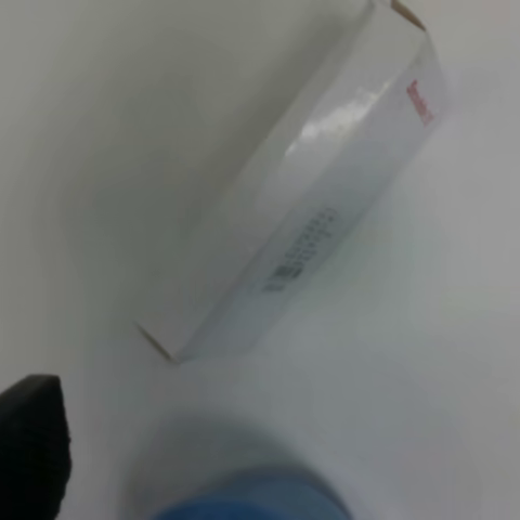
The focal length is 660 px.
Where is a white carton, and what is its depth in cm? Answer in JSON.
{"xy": [302, 195], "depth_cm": 22.8}
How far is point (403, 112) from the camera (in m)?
0.246
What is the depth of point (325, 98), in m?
0.224
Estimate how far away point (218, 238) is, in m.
0.233
